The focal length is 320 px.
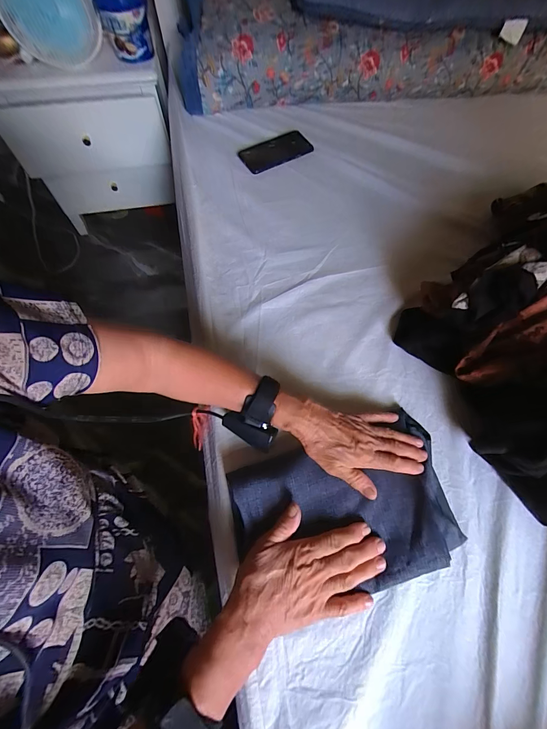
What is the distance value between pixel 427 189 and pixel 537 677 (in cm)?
76.9

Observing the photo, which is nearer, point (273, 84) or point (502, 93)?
point (273, 84)

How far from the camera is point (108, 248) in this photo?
1.18 m

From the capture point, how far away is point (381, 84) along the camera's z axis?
734 millimetres

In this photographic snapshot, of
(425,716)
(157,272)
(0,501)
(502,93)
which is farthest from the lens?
(157,272)

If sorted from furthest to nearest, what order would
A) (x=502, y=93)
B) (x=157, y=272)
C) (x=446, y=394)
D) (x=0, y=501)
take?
1. (x=157, y=272)
2. (x=502, y=93)
3. (x=446, y=394)
4. (x=0, y=501)

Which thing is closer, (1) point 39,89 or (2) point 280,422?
(2) point 280,422

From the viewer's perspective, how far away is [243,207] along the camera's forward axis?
633 mm

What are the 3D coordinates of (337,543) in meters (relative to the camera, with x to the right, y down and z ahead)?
(0.068, 0.190, 0.345)

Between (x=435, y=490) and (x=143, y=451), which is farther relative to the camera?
(x=143, y=451)

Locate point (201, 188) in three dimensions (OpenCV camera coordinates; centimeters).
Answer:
(-14.5, -35.8, 63.8)

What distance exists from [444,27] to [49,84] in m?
0.94

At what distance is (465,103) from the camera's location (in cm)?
79.4

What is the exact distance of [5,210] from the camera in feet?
4.38

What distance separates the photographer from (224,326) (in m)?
0.52

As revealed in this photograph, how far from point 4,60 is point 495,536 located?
144.3 centimetres

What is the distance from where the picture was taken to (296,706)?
333 millimetres

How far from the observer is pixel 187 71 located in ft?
2.27

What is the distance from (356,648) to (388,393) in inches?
11.80

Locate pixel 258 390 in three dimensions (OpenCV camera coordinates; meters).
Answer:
(-0.018, 0.030, 0.384)

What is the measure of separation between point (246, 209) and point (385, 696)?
733 millimetres

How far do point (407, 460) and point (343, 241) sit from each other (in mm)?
420

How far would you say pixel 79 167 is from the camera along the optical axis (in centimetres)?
92.7
